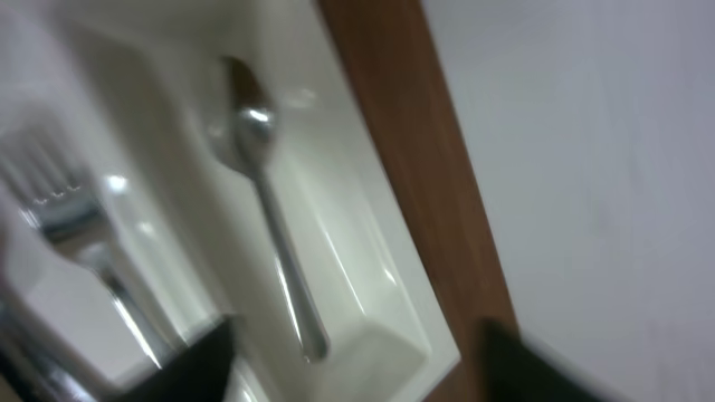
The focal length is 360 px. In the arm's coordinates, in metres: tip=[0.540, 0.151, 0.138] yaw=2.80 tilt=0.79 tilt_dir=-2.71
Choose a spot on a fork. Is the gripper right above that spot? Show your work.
Fork: at (43, 174)
Spot straight below the gripper: (214, 277)
Gap right in the image ≈ -0.079 m
Gap up in the image ≈ 0.053 m
Image right, in the arm's axes = (cos(yaw), sin(yaw)) = (cos(2.80), sin(2.80)) = (-0.942, 0.335)
Image up, in the arm's axes = (-sin(yaw), cos(yaw)) = (-0.335, -0.942)
Move = gap right × image right + gap up × image up = -0.079 × (-0.942, 0.335) + 0.053 × (-0.335, -0.942) = (0.057, -0.076) m
Goal = tip + move = (0.540, 0.151) + (0.057, -0.076) = (0.597, 0.075) m
Length of the move = √(0.057² + (-0.076)²) = 0.095 m
Lined up (within 0.02 m)? 0.095 ≥ 0.02, so no
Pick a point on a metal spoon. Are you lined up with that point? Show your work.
Metal spoon: at (239, 145)
Spot straight below the gripper: (214, 277)
Gap right in the image ≈ 0.011 m
Gap up in the image ≈ 0.078 m
Image right, in the arm's axes = (cos(yaw), sin(yaw)) = (cos(2.80), sin(2.80)) = (-0.942, 0.335)
Image up, in the arm's axes = (-sin(yaw), cos(yaw)) = (-0.335, -0.942)
Move = gap right × image right + gap up × image up = 0.011 × (-0.942, 0.335) + 0.078 × (-0.335, -0.942) = (-0.036, -0.070) m
Goal = tip + move = (0.540, 0.151) + (-0.036, -0.070) = (0.504, 0.081) m
Length of the move = √((-0.036)² + (-0.070)²) = 0.079 m
Lined up (within 0.02 m)? 0.079 ≥ 0.02, so no
